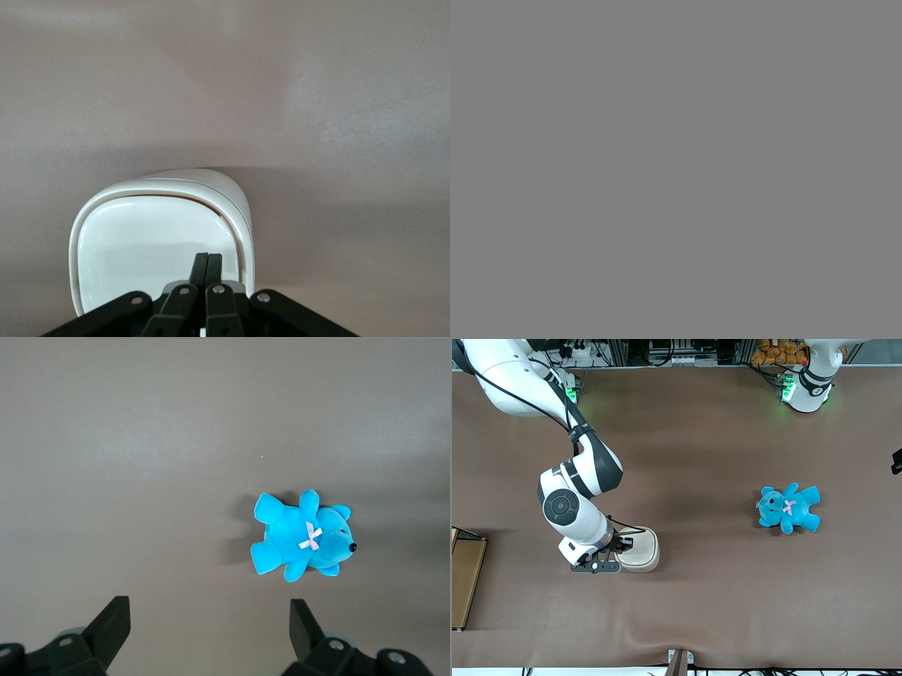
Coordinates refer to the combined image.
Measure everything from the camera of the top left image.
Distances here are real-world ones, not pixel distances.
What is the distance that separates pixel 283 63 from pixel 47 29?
278 mm

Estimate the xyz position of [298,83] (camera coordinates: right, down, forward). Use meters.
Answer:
(0.077, -0.092, 0.292)

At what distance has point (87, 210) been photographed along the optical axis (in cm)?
18.6

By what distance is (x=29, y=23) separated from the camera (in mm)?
318

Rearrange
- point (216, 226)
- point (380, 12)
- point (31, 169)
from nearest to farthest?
point (216, 226) < point (380, 12) < point (31, 169)

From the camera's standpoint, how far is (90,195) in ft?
1.087

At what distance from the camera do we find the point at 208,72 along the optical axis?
301mm

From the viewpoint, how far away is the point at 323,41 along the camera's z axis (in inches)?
11.23

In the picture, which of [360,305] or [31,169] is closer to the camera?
[360,305]

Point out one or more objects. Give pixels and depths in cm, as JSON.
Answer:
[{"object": "trash can", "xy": [141, 240], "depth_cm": 18.1}]

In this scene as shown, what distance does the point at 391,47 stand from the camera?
10.98 inches

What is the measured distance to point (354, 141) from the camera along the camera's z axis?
0.292 m

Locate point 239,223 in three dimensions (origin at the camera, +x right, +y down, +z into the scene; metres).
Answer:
(0.008, 0.037, 0.183)

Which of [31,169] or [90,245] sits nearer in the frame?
[90,245]

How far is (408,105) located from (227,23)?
0.693ft

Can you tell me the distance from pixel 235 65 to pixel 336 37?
4.34 inches

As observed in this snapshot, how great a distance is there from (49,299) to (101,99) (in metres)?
0.270

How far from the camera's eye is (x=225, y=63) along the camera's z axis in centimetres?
29.8
